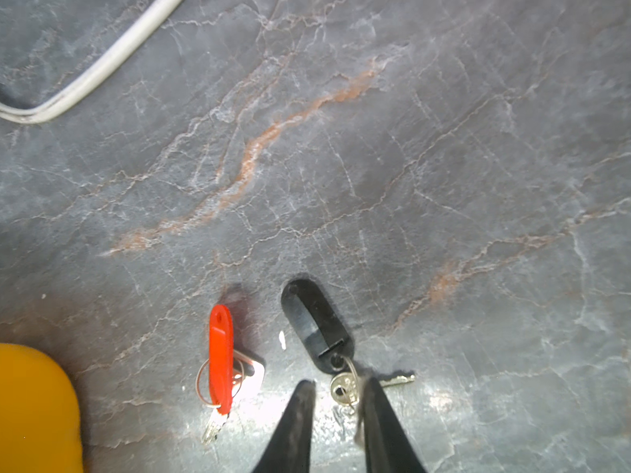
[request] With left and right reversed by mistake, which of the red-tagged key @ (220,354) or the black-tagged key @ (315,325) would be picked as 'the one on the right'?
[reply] the red-tagged key
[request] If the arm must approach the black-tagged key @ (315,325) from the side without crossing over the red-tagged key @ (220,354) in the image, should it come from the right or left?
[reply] right
